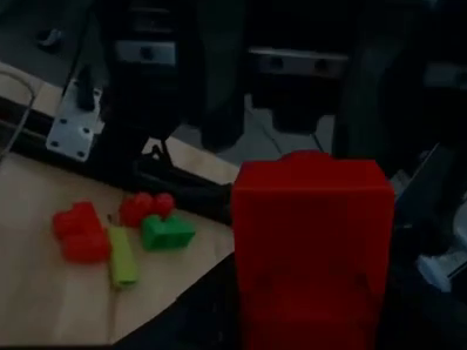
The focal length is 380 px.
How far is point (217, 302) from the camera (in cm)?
7.4
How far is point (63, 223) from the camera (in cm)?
40.1
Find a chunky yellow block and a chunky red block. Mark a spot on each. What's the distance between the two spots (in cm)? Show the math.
Chunky yellow block: pixel (122, 257), depth: about 42.3 cm
Chunky red block: pixel (78, 228), depth: about 40.2 cm
Offset across the image: about 5.2 cm
Depth offset = 42.3 - 40.2 = 2.1 cm
Total distance = sqrt(offset across the image^2 + depth offset^2) = sqrt(5.2^2 + 2.1^2) = 5.6 cm
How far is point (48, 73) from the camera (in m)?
1.98
